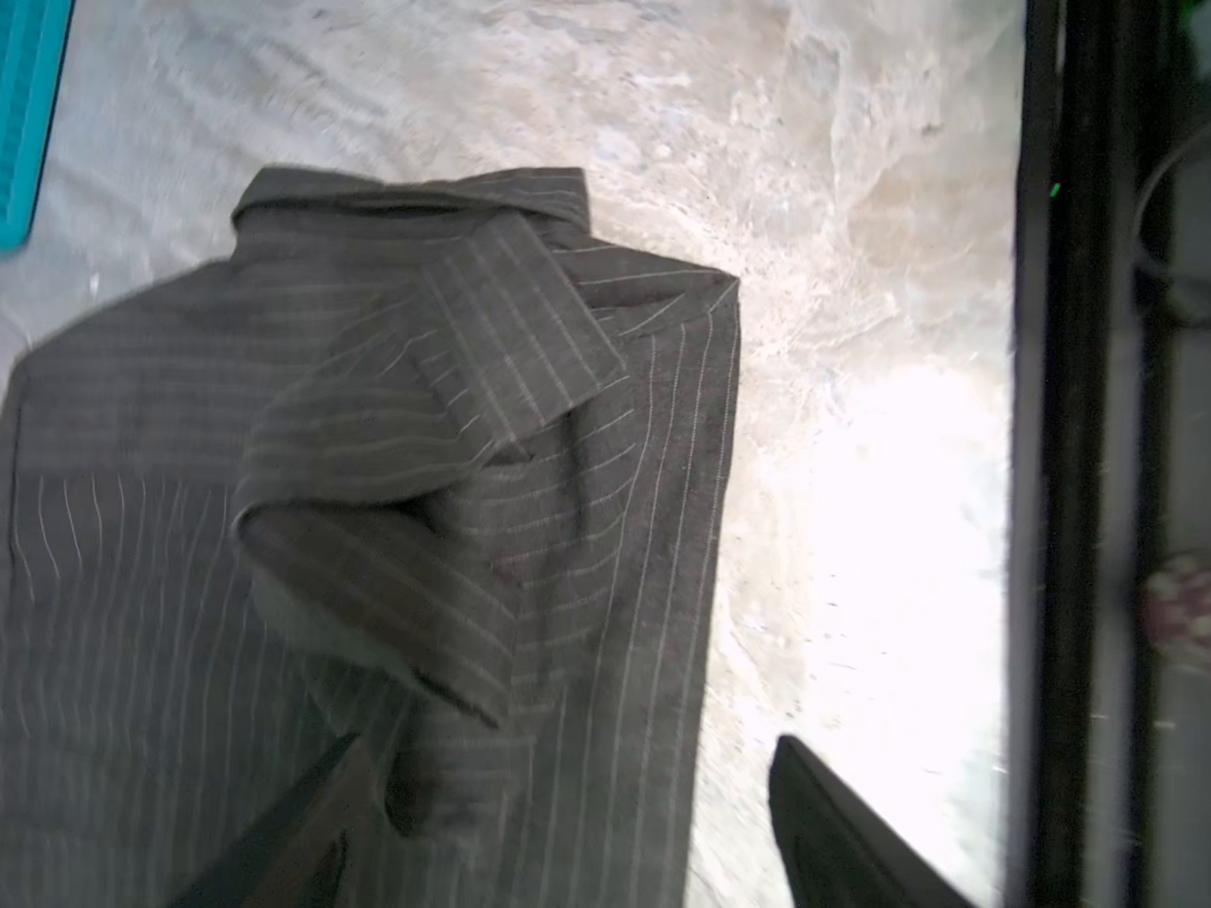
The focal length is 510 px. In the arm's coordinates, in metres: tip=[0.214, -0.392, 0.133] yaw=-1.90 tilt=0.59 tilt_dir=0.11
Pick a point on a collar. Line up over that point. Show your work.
Collar: at (518, 331)
Going straight down, the gripper lands at: (641, 621)
Gap right in the image ≈ -0.040 m
Gap up in the image ≈ 0.104 m
Image right, in the arm's axes = (cos(yaw), sin(yaw)) = (cos(-1.90), sin(-1.90)) = (-0.323, -0.946)
Image up, in the arm's axes = (-sin(yaw), cos(yaw)) = (0.946, -0.323)
Move = gap right · image right + gap up · image up = -0.040 · (-0.323, -0.946) + 0.104 · (0.946, -0.323) = (0.111, 0.004) m
New position = tip + move = (0.214, -0.392) + (0.111, 0.004) = (0.325, -0.388) m
Distance to move = √(0.111² + 0.004²) = 0.111 m
Lined up to begin with (within 0.02 m)? 0.111 ≥ 0.02, so no
